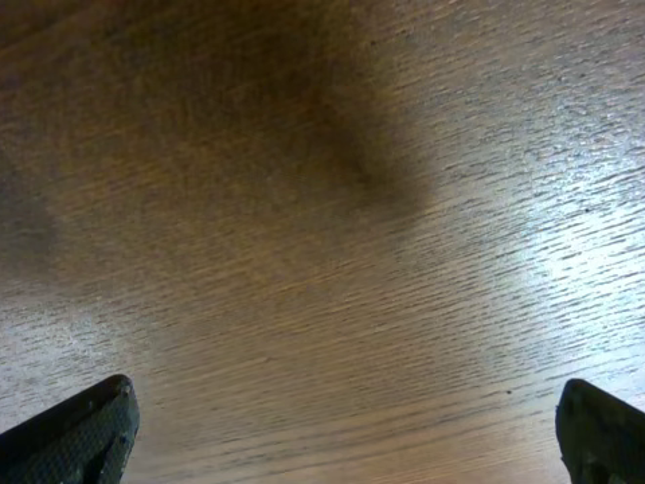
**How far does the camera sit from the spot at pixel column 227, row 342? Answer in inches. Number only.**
5.6

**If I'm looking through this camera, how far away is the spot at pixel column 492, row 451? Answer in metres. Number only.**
0.176

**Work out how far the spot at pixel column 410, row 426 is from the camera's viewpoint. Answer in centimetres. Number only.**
16.6

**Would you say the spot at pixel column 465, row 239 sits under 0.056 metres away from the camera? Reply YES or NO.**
NO

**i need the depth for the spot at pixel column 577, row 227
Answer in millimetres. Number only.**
118

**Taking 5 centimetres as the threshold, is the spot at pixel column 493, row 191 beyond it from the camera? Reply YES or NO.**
YES

